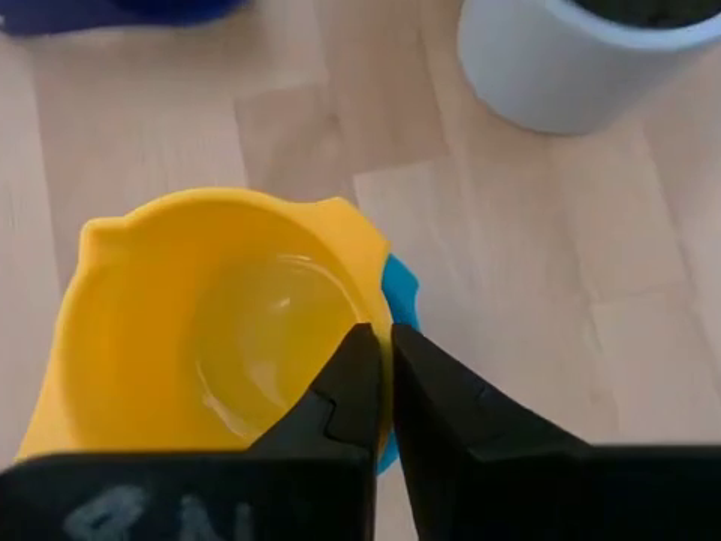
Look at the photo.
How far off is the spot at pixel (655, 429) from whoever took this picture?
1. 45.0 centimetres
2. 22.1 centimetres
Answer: 2
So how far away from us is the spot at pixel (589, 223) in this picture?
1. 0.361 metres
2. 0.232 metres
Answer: 2
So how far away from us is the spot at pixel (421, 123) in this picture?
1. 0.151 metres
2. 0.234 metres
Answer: 2
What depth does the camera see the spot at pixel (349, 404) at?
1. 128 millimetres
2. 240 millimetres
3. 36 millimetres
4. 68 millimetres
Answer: 4
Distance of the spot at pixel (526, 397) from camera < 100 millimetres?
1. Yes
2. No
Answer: 2
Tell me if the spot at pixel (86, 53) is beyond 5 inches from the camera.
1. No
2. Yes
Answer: 2
